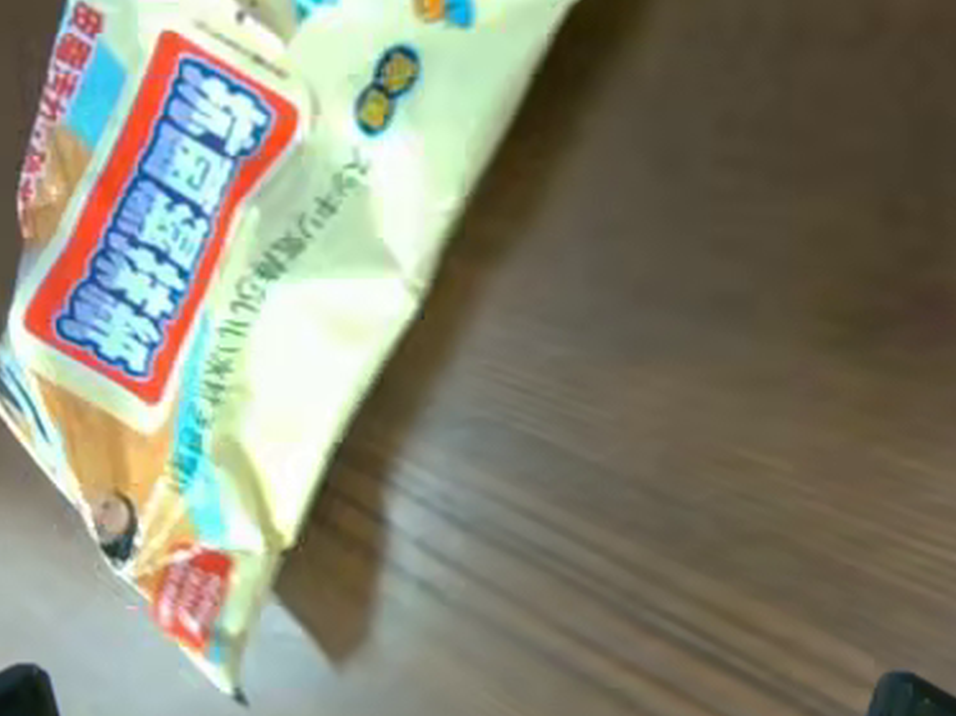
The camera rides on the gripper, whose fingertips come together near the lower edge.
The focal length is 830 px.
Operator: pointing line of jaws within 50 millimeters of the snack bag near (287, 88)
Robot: no
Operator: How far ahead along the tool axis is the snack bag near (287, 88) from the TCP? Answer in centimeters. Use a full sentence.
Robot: Along the gripper's pointing direction, the snack bag near (287, 88) lies ahead of the fingertips by 13.2 centimeters.
